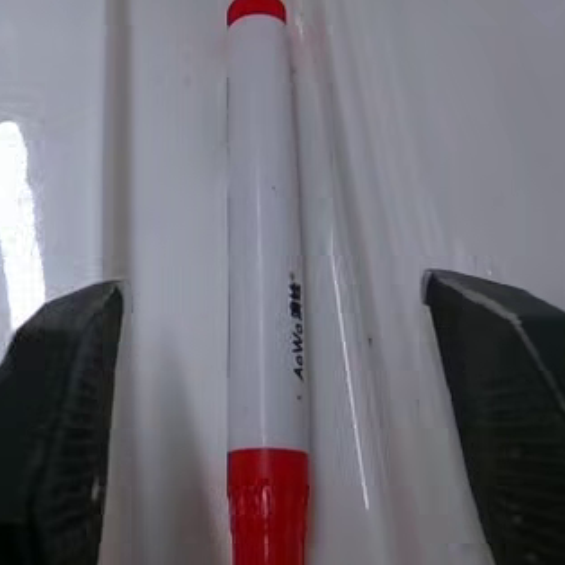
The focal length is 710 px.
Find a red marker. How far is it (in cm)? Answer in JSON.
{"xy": [267, 468], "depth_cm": 11.5}
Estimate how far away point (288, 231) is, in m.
0.14
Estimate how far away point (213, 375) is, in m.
0.13
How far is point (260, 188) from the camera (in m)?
0.14
